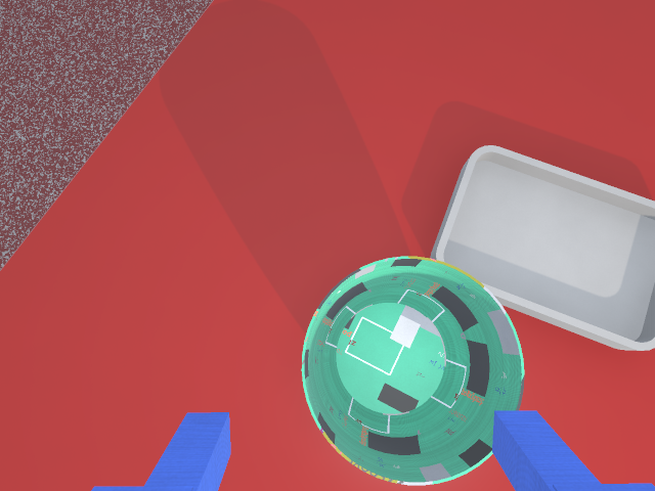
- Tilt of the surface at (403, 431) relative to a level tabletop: 75°
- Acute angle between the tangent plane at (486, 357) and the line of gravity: 8°
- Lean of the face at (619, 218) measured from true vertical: 90°
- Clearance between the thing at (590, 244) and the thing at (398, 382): 19mm
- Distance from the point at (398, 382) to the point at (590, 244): 155mm
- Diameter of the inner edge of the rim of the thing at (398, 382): 97mm
